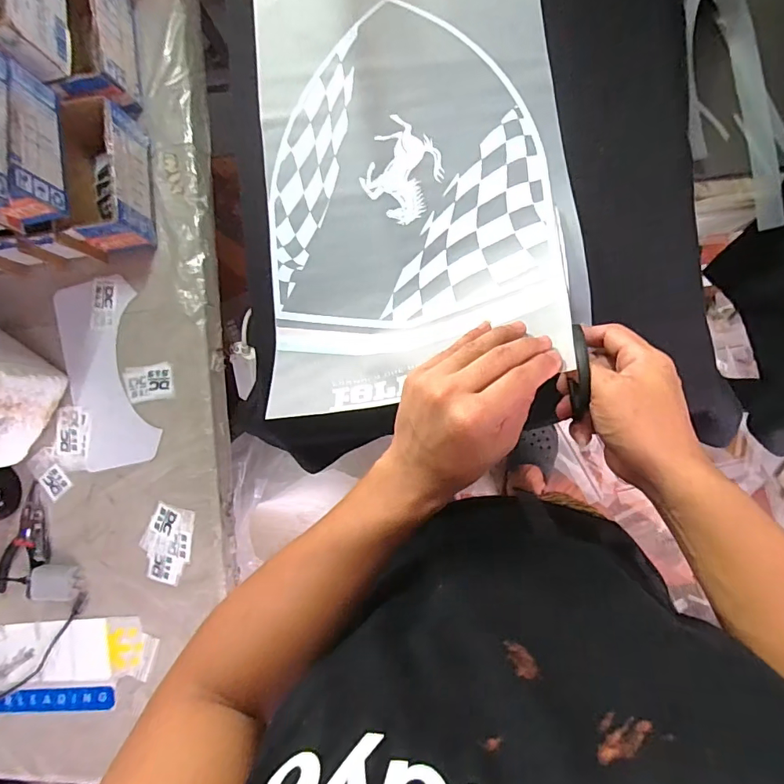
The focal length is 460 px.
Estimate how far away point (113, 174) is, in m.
0.54
